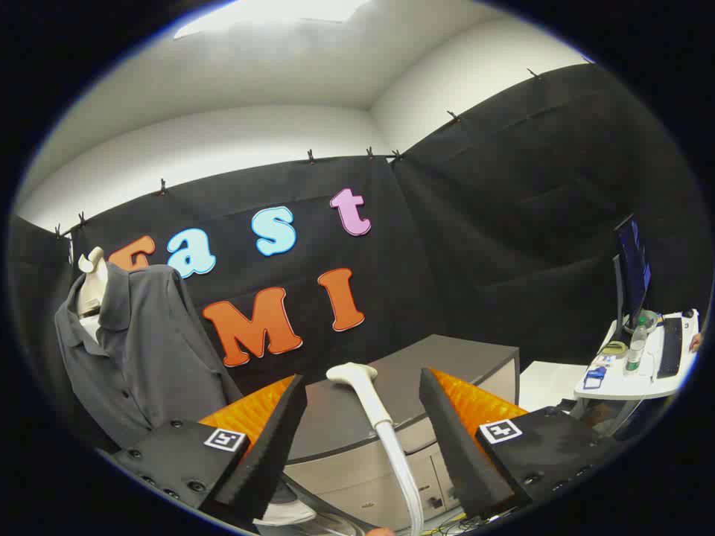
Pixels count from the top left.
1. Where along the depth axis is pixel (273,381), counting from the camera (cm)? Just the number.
89.7
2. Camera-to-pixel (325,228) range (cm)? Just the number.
118.6
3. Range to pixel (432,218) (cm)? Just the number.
127.3
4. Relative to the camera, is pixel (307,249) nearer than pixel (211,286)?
no
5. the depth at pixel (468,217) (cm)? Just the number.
106.1
